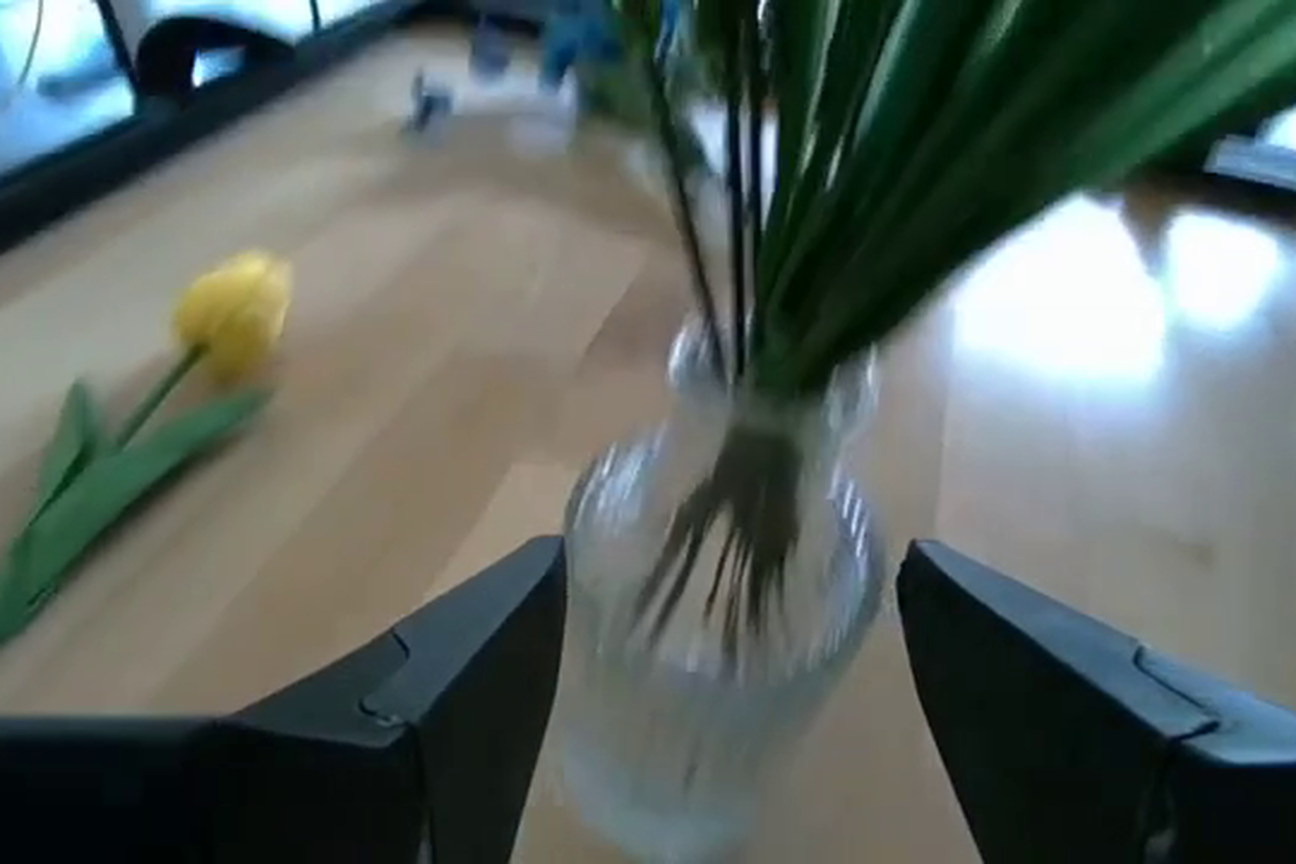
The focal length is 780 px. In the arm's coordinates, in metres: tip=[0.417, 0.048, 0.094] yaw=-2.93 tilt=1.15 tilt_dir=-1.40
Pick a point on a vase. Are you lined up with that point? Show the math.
Vase: pixel (728, 598)
Going straight down, the gripper lands at: (695, 665)
Error right in the picture: about 0.003 m
Error up in the picture: about 0.006 m
Picture right, in the arm's axes = (cos(yaw), sin(yaw)) = (cos(-2.93), sin(-2.93)) = (-0.978, -0.210)
Picture up, in the arm's axes = (-sin(yaw), cos(yaw)) = (0.210, -0.978)
Move = error right * picture right + error up * picture up = 0.003 * (-0.978, -0.210) + 0.006 * (0.210, -0.978) = (-0.002, -0.006) m
Target = tip + move = (0.417, 0.048) + (-0.002, -0.006) = (0.415, 0.042) m
Distance to move = sqrt((-0.002)^2 + (-0.006)^2) = 0.006 m
Lined up (within 0.02 m)? 0.006 < 0.02, so yes
